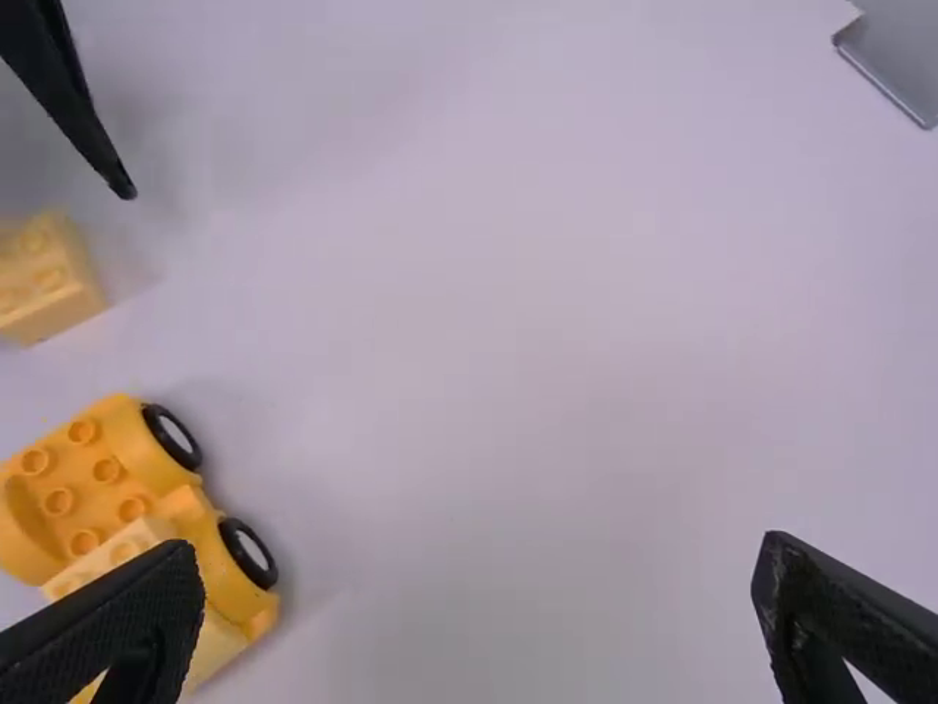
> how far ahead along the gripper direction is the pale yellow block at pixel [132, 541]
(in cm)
5.0 cm.
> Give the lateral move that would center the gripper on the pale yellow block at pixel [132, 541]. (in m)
Left 0.095 m.
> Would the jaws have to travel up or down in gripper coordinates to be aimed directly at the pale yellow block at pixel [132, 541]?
Down.
